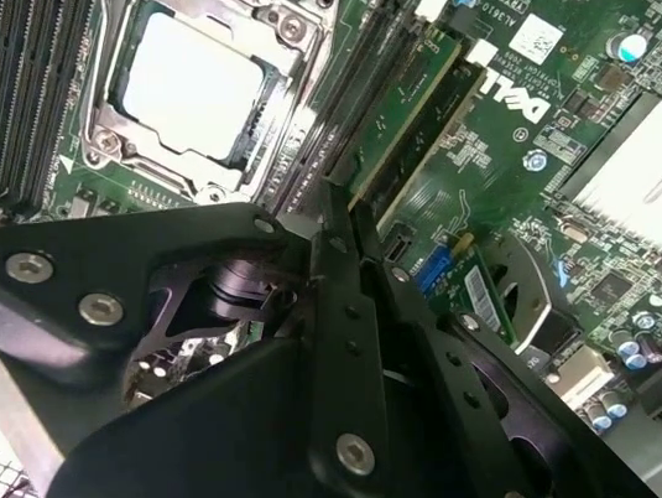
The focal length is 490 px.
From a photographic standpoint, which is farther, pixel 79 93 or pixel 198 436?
pixel 79 93

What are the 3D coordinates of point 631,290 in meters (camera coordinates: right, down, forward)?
(0.122, 0.017, 0.205)

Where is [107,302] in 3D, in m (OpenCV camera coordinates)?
(-0.034, 0.008, 0.072)

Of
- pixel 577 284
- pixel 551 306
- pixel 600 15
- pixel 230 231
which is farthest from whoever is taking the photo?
pixel 577 284

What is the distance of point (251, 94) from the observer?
16.9 cm

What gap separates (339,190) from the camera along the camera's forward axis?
161mm

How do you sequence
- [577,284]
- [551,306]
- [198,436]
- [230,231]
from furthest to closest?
[577,284] → [551,306] → [230,231] → [198,436]

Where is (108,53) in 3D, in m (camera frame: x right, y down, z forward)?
(-0.079, -0.069, 0.168)

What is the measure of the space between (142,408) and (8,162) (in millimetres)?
175

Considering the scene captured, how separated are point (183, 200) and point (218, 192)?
0.061 ft

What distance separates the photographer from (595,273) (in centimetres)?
20.2

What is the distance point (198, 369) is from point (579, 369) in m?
0.174

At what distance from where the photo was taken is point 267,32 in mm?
160

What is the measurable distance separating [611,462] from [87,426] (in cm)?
9.3

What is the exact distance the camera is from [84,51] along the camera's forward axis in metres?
0.170

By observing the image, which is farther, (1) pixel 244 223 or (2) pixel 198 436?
(1) pixel 244 223

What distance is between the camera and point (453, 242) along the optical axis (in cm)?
19.9

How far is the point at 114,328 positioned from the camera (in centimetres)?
6.9

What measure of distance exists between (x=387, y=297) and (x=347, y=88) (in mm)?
85

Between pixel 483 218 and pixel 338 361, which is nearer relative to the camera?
pixel 338 361

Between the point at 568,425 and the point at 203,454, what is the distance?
0.075 m

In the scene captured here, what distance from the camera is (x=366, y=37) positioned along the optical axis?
0.532ft

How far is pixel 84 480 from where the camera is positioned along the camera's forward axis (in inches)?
2.08
